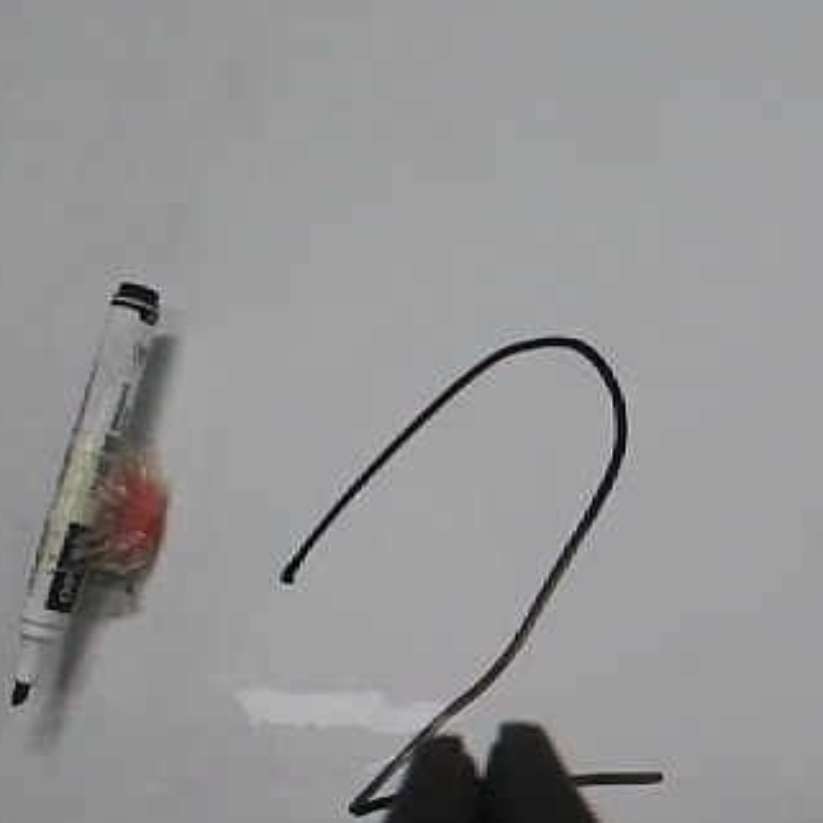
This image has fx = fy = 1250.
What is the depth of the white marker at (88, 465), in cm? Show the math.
Real size: about 13.5 cm
Edges: (19, 702), (141, 286)
Size in pixels = sqrt((141 - 19)^2 + (702 - 286)^2) = 434 px
Distance = focal length * real size / size in pixels = 1250 * 13.5 / 434 = 38.9 cm
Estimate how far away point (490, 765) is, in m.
0.11
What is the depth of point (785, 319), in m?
0.33
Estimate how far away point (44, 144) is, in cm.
47.4
